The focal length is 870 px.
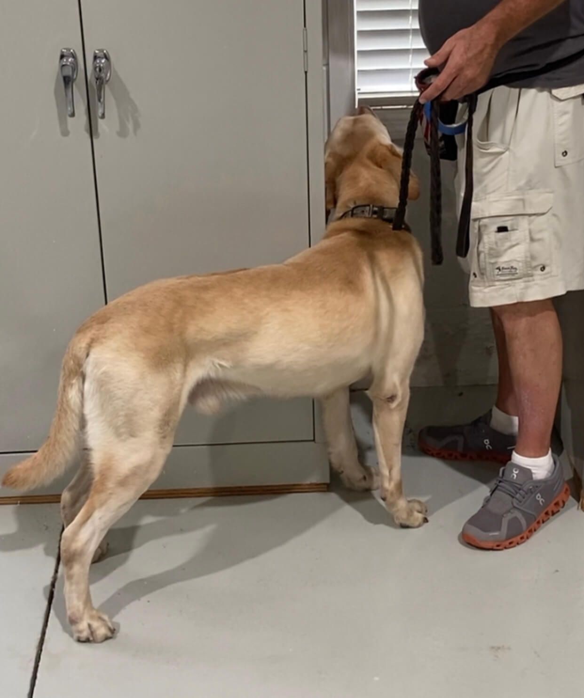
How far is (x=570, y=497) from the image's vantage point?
235 centimetres

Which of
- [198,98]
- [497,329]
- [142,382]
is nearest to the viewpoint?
[142,382]

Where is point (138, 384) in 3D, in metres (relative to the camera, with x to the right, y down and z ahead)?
(-0.31, 0.07, 1.76)

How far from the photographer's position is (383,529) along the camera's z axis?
7.34 feet

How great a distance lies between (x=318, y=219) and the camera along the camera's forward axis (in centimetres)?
221

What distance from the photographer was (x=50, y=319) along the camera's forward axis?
7.43 ft

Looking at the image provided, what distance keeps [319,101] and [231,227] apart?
0.38 metres

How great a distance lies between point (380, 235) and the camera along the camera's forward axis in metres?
2.11

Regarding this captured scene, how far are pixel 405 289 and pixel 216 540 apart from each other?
0.79m

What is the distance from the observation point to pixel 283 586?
2021 millimetres

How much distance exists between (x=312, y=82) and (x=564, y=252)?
0.72 meters

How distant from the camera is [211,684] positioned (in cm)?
172

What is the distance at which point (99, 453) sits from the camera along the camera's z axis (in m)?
1.80

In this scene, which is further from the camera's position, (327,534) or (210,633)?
(327,534)

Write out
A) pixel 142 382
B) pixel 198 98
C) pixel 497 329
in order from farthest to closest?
pixel 497 329
pixel 198 98
pixel 142 382

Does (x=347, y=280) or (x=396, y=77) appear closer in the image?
(x=347, y=280)

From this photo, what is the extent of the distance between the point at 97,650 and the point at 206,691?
0.27 meters

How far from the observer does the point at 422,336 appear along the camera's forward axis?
215 centimetres

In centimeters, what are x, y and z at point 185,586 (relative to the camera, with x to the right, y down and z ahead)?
(-25, 55, 203)

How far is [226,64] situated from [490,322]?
141 cm

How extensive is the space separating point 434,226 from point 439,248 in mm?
56

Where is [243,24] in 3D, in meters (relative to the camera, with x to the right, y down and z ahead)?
(-0.11, -0.76, 2.06)

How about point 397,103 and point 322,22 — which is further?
point 397,103
